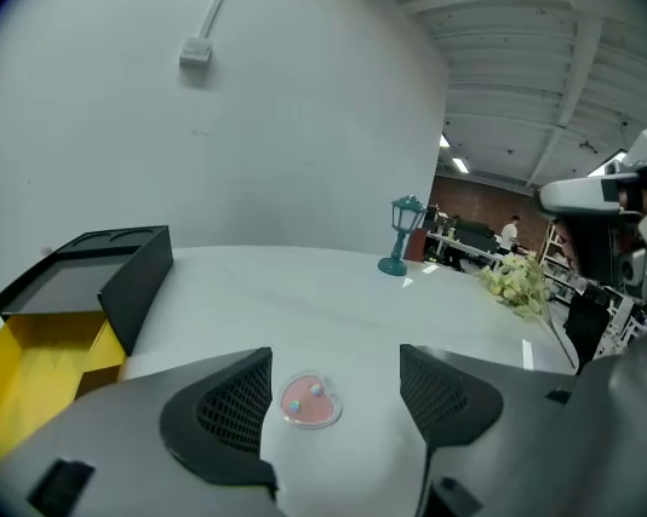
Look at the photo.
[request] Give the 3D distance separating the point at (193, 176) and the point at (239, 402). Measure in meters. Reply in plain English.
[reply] That's roughly 0.666 m.
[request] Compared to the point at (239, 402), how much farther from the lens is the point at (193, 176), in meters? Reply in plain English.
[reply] Roughly 0.436 m.
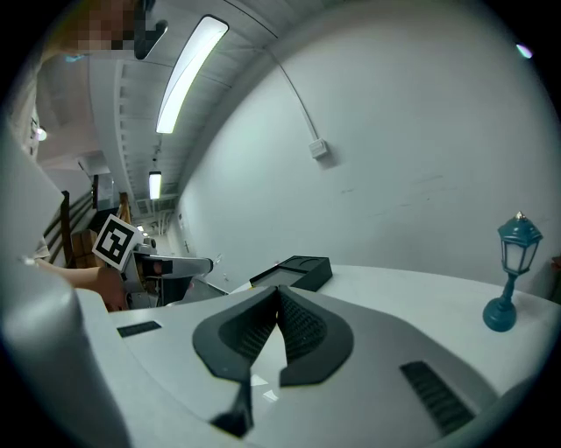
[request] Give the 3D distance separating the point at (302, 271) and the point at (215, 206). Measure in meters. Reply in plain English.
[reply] That's roughly 1.492 m.
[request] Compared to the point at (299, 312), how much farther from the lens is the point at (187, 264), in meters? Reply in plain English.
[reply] Roughly 0.097 m.
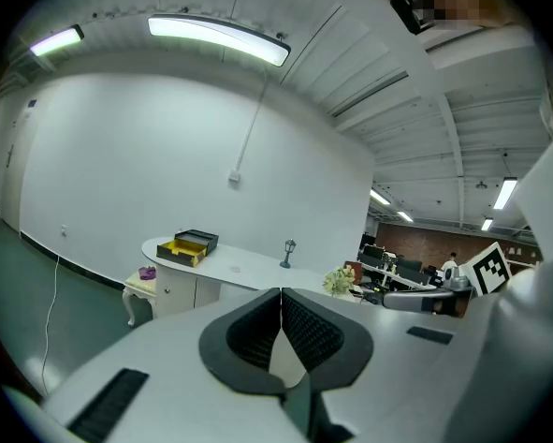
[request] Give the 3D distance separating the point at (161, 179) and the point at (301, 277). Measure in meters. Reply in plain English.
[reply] That's roughly 1.351 m.
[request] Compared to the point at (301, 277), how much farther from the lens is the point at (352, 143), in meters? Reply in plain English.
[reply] Roughly 0.954 m.
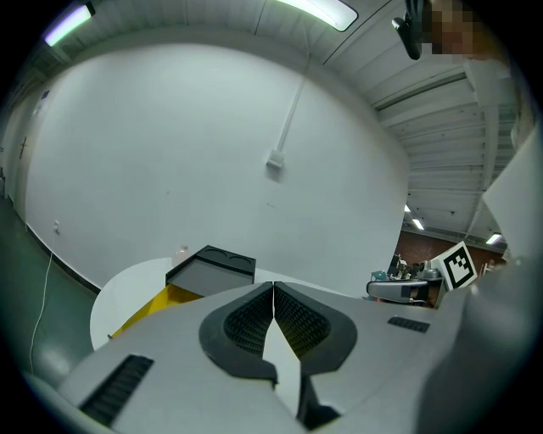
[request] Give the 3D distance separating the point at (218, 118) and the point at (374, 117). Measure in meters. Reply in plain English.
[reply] That's roughly 1.629 m.
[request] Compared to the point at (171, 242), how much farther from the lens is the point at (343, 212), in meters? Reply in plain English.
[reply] Roughly 0.333 m.
